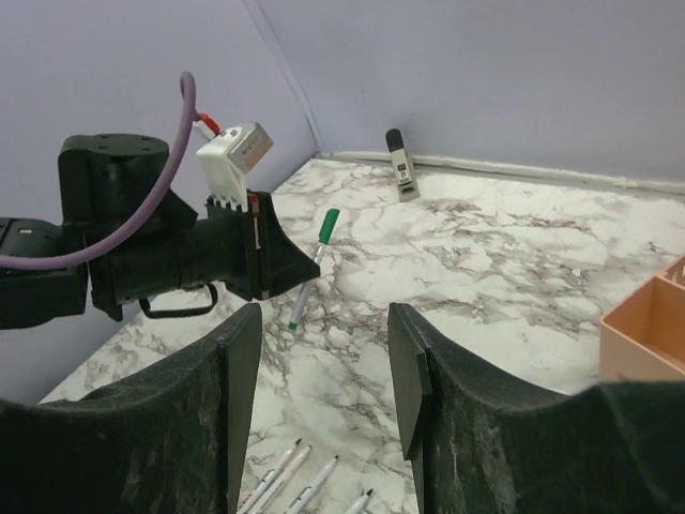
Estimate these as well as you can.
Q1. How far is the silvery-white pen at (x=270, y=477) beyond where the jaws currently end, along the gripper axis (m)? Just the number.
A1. 0.018

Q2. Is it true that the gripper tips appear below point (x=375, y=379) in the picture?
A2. no

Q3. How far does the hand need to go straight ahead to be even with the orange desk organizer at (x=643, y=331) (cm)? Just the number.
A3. 9.8

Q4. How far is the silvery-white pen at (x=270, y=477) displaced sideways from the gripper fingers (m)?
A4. left 0.067

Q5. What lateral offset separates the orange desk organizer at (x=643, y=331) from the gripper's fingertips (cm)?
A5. right 27.0

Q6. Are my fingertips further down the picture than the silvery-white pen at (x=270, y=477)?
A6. no

